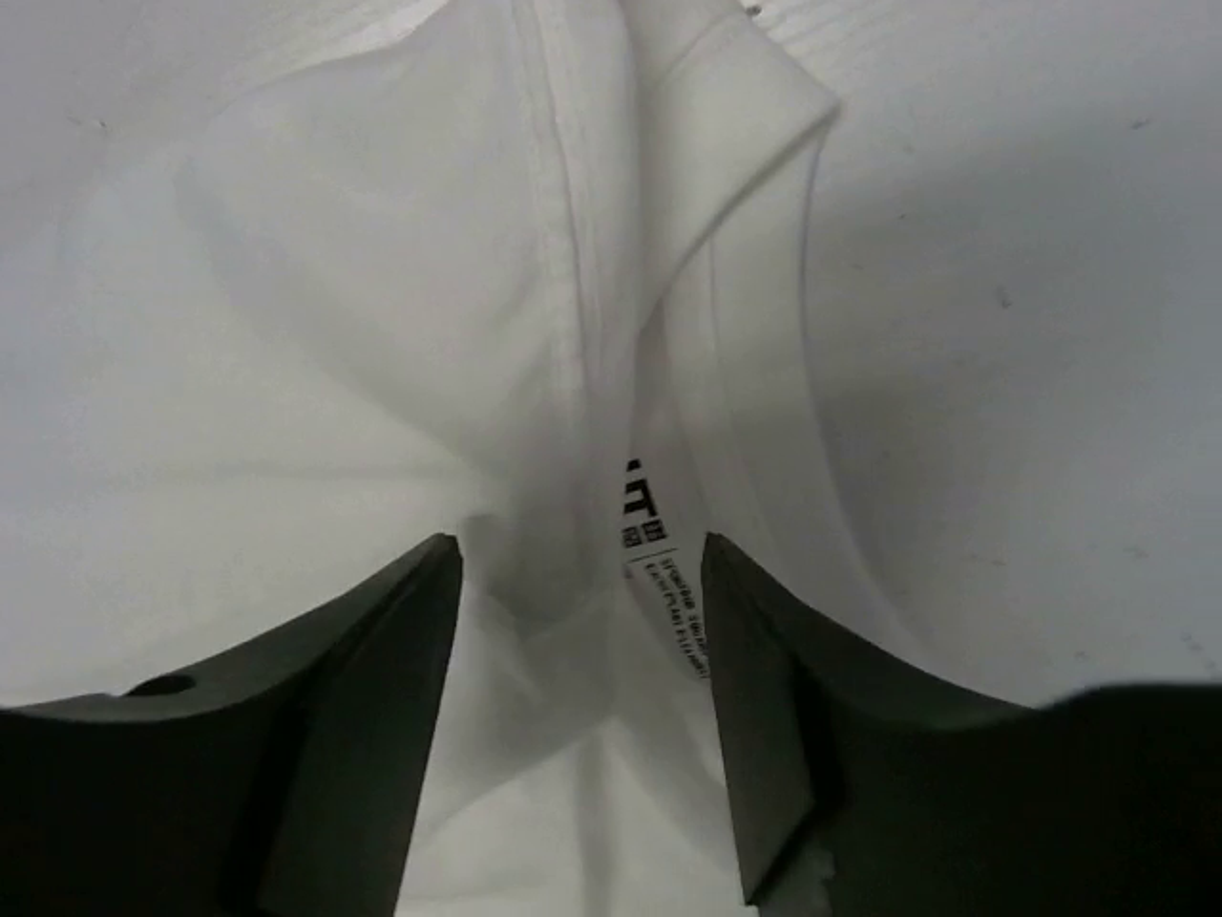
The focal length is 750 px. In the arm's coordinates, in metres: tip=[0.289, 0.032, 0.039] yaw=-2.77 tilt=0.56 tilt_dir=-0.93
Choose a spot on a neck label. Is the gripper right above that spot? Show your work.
Neck label: at (659, 554)
Spot straight below the gripper: (601, 506)
Offset right in the image ~ 0.013 m
Offset up in the image ~ -0.014 m
Image right, in the arm's axes = (cos(yaw), sin(yaw)) = (cos(-2.77), sin(-2.77)) = (-0.932, -0.363)
Image up, in the arm's axes = (-sin(yaw), cos(yaw)) = (0.363, -0.932)
Move = offset right * image right + offset up * image up = 0.013 * (-0.932, -0.363) + (-0.014) * (0.363, -0.932) = (-0.017, 0.008) m
Goal = tip + move = (0.289, 0.032) + (-0.017, 0.008) = (0.272, 0.040) m
Length of the move = sqrt((-0.017)**2 + 0.008**2) = 0.019 m
Lined up (within 0.02 m)? 0.019 < 0.02, so yes
